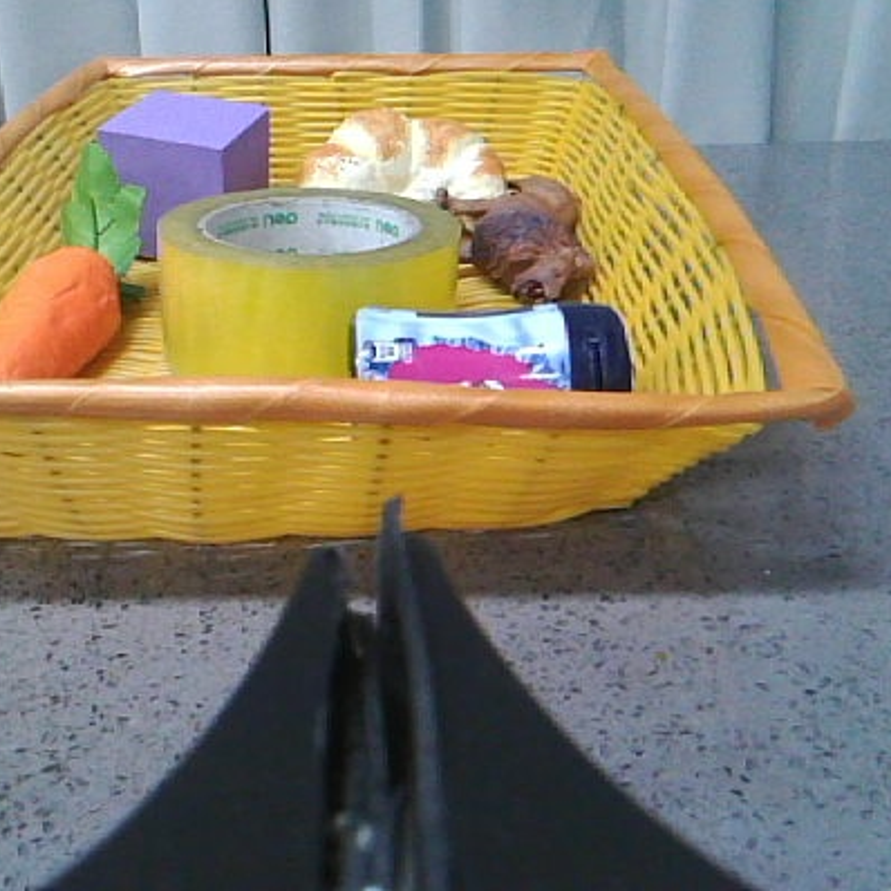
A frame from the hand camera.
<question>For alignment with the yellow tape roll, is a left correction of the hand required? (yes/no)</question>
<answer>yes</answer>
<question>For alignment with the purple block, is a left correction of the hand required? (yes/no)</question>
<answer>yes</answer>
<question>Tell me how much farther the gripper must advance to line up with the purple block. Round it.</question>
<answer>15 inches.</answer>
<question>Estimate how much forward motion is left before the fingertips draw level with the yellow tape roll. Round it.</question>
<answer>The yellow tape roll is 9 inches ahead.</answer>
